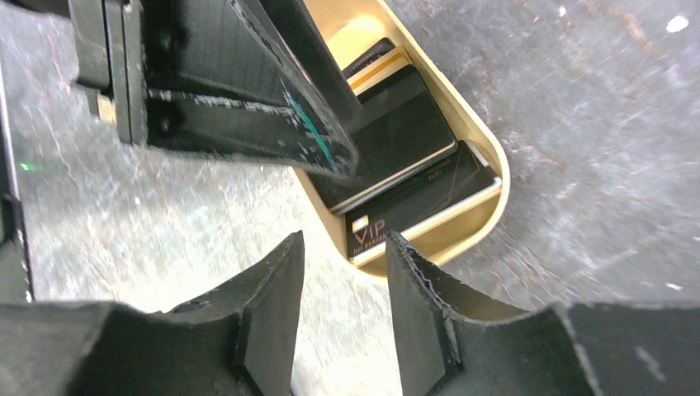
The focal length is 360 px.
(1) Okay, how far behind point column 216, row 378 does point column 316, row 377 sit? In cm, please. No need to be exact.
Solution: 18
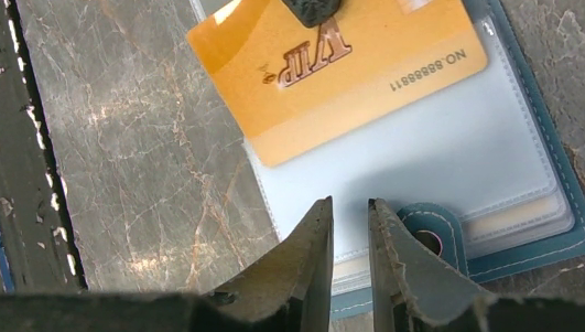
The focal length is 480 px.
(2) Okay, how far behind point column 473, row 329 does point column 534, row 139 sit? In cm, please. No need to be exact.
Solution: 9
